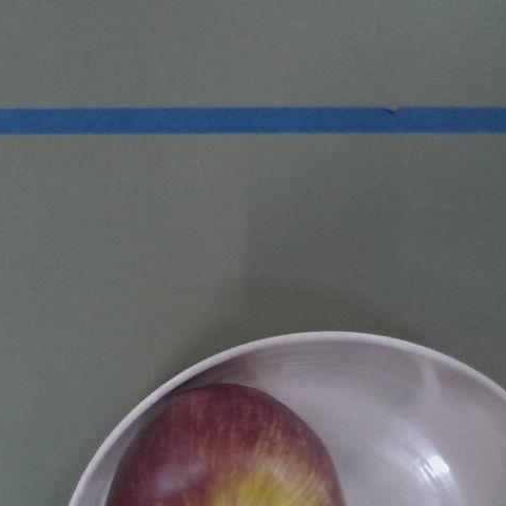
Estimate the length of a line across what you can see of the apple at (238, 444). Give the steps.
True span: about 6.2 cm
Opposite edges: (130, 444), (323, 444)
Span in the image = 323 - 130 = 193 px
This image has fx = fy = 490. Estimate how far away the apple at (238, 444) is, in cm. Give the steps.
Distance = focal length * true span / span in the image = 490 * 6.2 / 193 = 15.7 cm
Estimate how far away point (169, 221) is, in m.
0.197
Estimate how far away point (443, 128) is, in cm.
19.2
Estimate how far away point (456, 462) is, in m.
0.190
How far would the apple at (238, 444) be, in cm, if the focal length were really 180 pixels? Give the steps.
Distance = focal length * true span / span in the image = 180 * 6.2 / 193 = 5.8 cm
